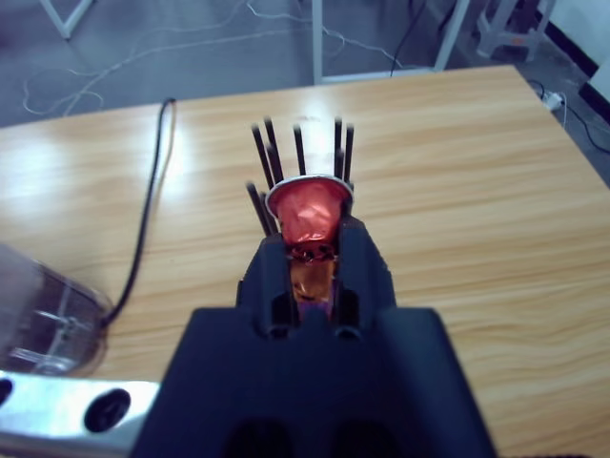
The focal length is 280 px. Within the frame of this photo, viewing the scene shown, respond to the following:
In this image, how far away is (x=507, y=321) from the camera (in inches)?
11.29

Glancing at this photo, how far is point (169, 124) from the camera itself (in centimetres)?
43.7

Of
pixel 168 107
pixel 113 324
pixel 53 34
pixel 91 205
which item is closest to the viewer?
pixel 113 324

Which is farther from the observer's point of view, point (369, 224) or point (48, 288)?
point (369, 224)

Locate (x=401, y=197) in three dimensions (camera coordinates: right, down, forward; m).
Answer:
(0.113, -0.057, 0.362)

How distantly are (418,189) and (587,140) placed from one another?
158.8cm

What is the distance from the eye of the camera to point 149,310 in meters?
0.300

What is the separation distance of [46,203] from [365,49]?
6.720ft

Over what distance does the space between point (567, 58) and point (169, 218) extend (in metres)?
2.421

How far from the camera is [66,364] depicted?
241mm

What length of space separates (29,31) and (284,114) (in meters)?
3.260

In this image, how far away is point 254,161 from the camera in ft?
1.301

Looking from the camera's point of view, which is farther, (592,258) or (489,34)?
(489,34)

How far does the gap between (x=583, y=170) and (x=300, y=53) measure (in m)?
1.960

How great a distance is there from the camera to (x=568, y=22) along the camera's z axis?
1515 mm

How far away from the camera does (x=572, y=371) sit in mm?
262

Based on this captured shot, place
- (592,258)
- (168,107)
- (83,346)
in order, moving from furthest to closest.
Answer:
1. (168,107)
2. (592,258)
3. (83,346)

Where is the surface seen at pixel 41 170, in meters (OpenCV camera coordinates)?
(-0.392, -0.104, 0.399)

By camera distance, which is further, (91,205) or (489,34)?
(489,34)

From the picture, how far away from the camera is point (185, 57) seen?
188.1 centimetres

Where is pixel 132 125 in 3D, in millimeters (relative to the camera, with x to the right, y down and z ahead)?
(-281, -183, 439)

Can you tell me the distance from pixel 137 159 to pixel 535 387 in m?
0.542

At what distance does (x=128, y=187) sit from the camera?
38.0 cm
